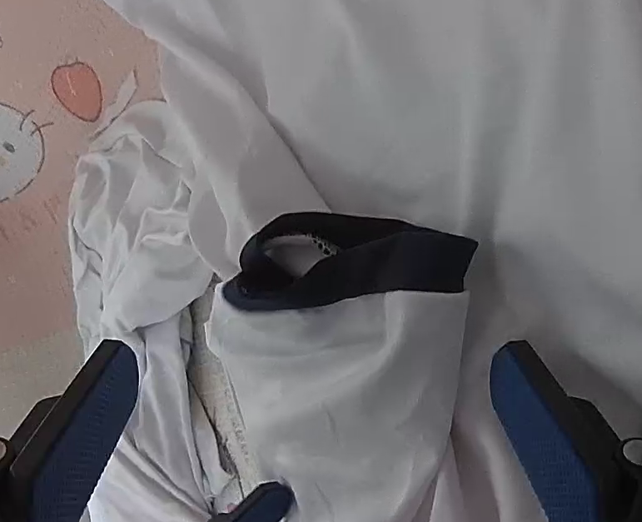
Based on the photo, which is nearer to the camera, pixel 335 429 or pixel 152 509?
pixel 335 429

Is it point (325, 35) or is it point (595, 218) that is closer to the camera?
point (595, 218)

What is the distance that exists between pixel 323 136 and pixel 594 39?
0.104 m

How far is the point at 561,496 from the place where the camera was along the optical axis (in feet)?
0.259

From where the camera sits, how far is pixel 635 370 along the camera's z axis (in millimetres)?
91

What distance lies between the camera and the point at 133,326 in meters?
0.283

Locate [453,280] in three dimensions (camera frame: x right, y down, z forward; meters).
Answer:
(0.033, 0.005, 0.124)

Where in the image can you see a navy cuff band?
(361, 268)

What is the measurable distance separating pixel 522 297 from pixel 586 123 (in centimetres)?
4.5

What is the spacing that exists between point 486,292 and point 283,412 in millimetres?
75

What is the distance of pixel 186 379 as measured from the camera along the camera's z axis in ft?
0.961

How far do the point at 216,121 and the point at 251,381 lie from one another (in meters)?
0.106

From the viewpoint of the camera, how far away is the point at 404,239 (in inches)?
4.95

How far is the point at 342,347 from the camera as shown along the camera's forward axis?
142mm

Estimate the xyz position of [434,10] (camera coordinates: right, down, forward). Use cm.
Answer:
(3.2, -7.0, 13.0)

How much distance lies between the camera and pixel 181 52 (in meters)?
0.239

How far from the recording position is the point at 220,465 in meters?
0.287
